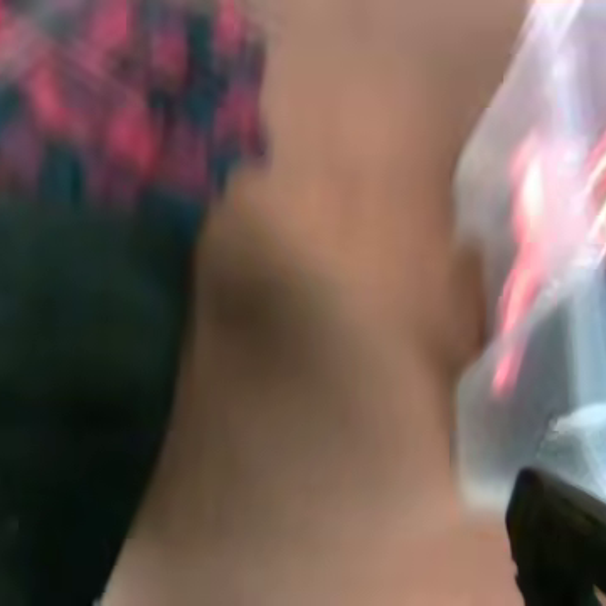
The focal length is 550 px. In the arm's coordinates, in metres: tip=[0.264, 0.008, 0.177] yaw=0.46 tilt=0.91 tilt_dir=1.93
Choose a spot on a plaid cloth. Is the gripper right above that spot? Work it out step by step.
Plaid cloth: pixel (78, 101)
Going straight down, the gripper lands at: (184, 541)
Offset right in the image ≈ -0.070 m
Offset up in the image ≈ 0.213 m
Image right, in the arm's axes = (cos(yaw), sin(yaw)) = (cos(0.46), sin(0.46)) = (0.896, 0.444)
Image up, in the arm's axes = (-sin(yaw), cos(yaw)) = (-0.444, 0.896)
Move = offset right × image right + offset up × image up = -0.070 × (0.896, 0.444) + 0.213 × (-0.444, 0.896) = (-0.157, 0.160) m
New position = tip + move = (0.264, 0.008) + (-0.157, 0.160) = (0.107, 0.168) m
Length of the move = √((-0.157)² + 0.160²) = 0.224 m
Lined up (within 0.02 m)? 0.224 ≥ 0.02, so no
